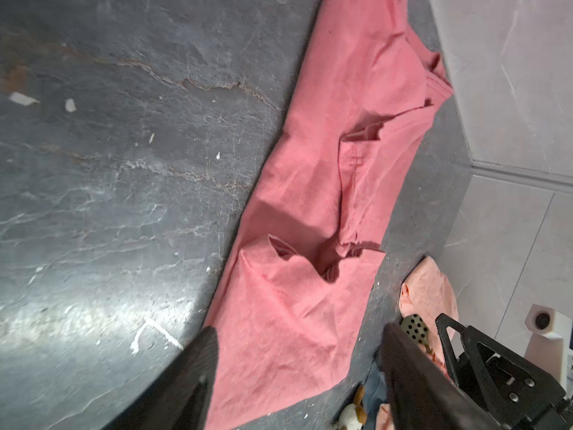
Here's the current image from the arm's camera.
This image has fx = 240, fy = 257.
> Is pixel (193,240) nearer the camera than pixel (509,333), or is it the reverse? Answer in a sentence.
Between pixel (193,240) and pixel (509,333), the one more in the foreground is pixel (193,240).
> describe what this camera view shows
A pink garment is spread out on a worn dark grey floor beside pale tiles, with black gripper fingers at the bottom edge and some other cloths and a black device at the lower right.
> pixel (191,299) vs pixel (571,322), which is further away
Answer in a sentence.
Of pixel (191,299) and pixel (571,322), the one farther from the camera is pixel (571,322).
> camera to pixel (555,138) distance pls
Answer in a sentence.
Pixel (555,138) lies at roughly 43.9 cm from the camera.
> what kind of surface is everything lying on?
dark grey, scuffed and cracked floor
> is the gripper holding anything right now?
no, it looks empty
> Compute the depth difference, the spot at (310,223) minus pixel (109,67). Answer in a sentence.
Relative to the camera, the spot at (310,223) is deeper than pixel (109,67) by 11.6 cm.
